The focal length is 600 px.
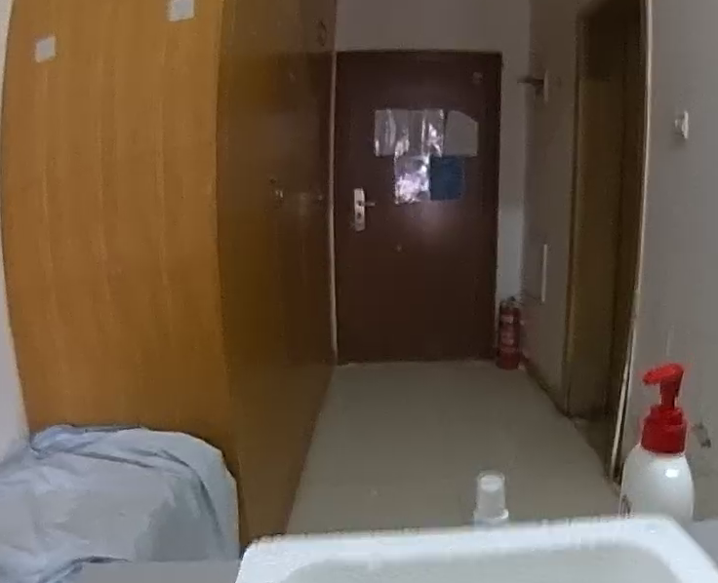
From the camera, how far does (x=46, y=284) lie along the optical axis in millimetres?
1348

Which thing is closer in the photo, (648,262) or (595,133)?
(648,262)

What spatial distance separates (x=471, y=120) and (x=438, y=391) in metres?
1.736

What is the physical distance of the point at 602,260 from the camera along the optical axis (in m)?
2.642

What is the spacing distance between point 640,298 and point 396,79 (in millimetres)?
2353

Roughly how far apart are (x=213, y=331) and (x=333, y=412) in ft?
5.863

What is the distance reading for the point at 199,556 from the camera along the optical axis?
1153 millimetres

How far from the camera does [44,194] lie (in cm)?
131.6

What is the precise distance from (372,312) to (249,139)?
94.16 inches

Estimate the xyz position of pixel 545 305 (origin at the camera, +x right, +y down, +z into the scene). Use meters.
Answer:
(1.006, 0.061, 3.162)

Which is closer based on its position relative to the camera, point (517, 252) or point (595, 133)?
point (595, 133)

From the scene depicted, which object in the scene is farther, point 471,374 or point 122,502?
point 471,374

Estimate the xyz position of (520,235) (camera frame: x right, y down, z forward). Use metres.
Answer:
(1.018, -0.382, 3.788)

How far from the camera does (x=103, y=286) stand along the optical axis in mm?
1345

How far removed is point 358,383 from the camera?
3490mm

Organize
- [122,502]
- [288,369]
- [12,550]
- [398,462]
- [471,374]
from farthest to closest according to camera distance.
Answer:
[471,374], [398,462], [288,369], [122,502], [12,550]

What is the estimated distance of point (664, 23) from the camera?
173.0cm

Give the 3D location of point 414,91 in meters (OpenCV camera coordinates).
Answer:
(0.293, -1.295, 3.704)

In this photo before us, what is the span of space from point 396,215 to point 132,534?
3.037 meters

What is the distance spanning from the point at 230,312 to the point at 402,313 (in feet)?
8.292

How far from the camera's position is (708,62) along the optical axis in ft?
4.781

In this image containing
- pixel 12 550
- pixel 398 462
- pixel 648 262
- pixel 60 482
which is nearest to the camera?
pixel 12 550

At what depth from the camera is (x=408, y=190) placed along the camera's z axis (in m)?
3.787
